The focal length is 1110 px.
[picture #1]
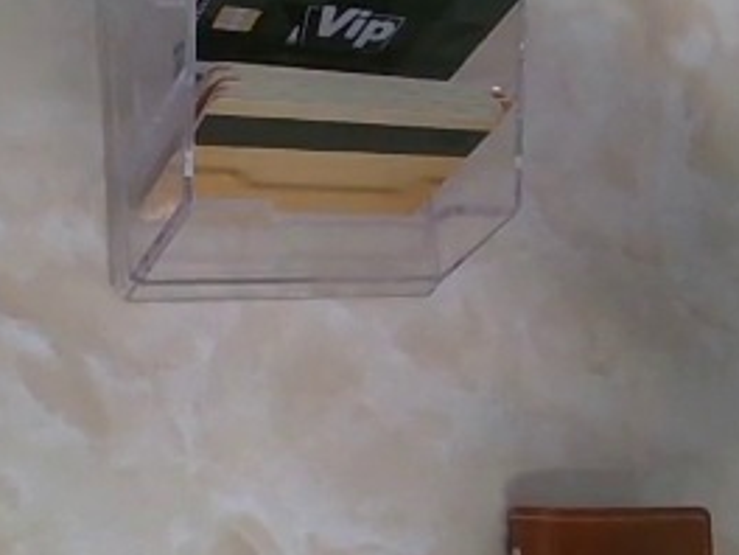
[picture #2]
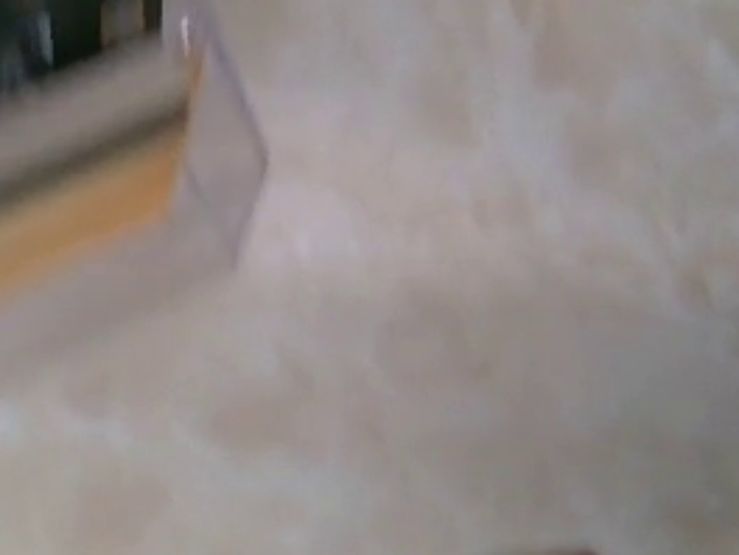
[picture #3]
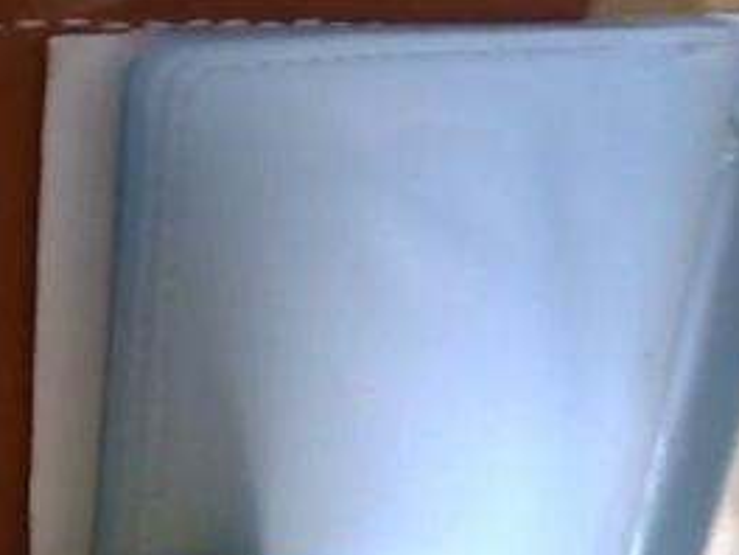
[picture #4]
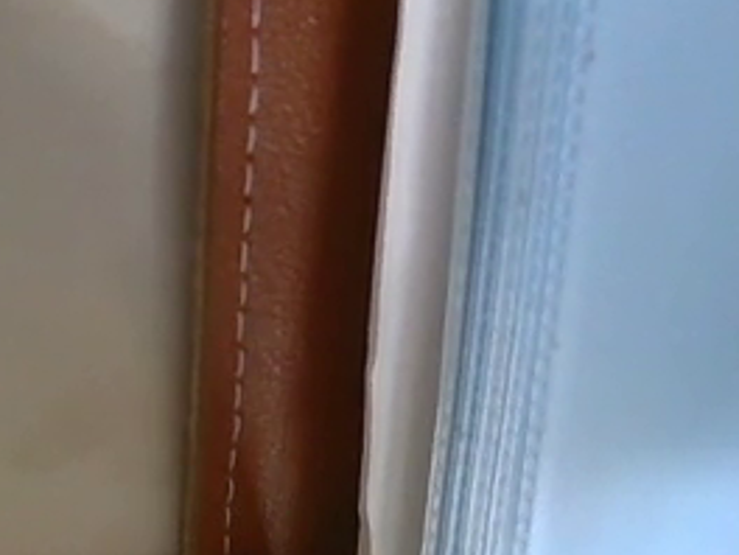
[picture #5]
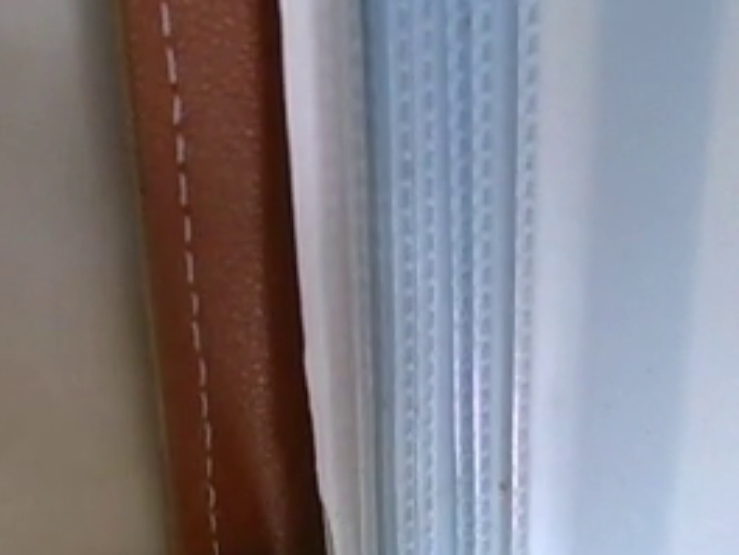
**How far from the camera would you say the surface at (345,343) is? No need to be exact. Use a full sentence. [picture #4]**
The surface at (345,343) is at a depth of 3 inches.

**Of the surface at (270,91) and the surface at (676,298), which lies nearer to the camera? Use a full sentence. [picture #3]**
Between the surface at (270,91) and the surface at (676,298), the lens is nearest to the surface at (270,91).

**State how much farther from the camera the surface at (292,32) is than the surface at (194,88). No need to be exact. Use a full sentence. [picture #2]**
Relative to the surface at (194,88), the surface at (292,32) is further back by 3 inches.

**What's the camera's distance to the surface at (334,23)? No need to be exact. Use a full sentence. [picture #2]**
The depth at the surface at (334,23) is 12 inches.

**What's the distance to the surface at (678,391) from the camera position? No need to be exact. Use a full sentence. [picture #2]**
The depth of the surface at (678,391) is 14 inches.

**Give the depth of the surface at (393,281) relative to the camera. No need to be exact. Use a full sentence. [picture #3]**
Measured from the camera, the surface at (393,281) is 4 inches away.

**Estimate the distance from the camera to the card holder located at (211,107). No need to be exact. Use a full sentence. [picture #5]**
The depth at the card holder located at (211,107) is 3 inches.

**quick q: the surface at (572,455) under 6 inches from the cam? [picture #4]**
Yes.

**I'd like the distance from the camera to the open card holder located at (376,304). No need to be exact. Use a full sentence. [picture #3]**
Measured from the camera, the open card holder located at (376,304) is 4 inches away.

